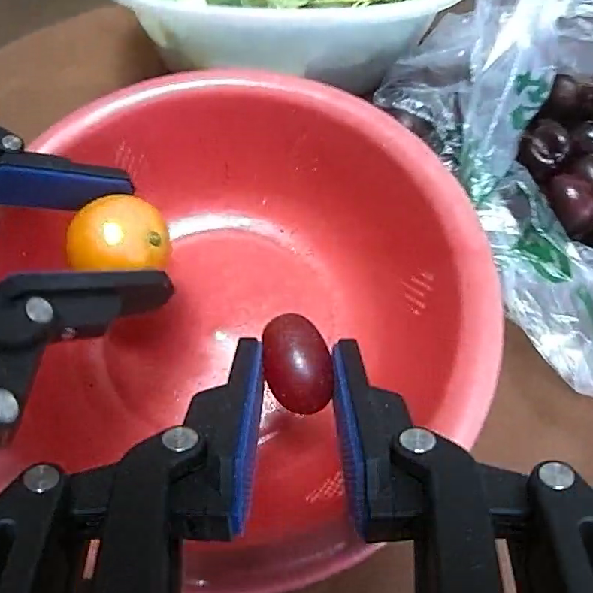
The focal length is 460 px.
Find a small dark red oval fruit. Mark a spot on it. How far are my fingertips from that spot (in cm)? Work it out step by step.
Where the fingertips would meet: at (299, 364), depth ~ 12.9 cm
Small dark red oval fruit: at (296, 364), depth ~ 11.6 cm
Ahead = object depth - fingertip depth = 11.6 - 12.9 = -1.3 cm
Right of the fingertips ~ -0.1 cm
Down from the fingertips ~ -0.4 cm
Distance = sqrt(ahead**2 + right**2 + down**2) = sqrt((-1.3)**2 + (-0.1)**2 + (-0.4)**2) = 1.4 cm
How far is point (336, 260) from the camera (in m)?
0.200
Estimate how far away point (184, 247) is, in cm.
20.6
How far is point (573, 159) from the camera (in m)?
0.197
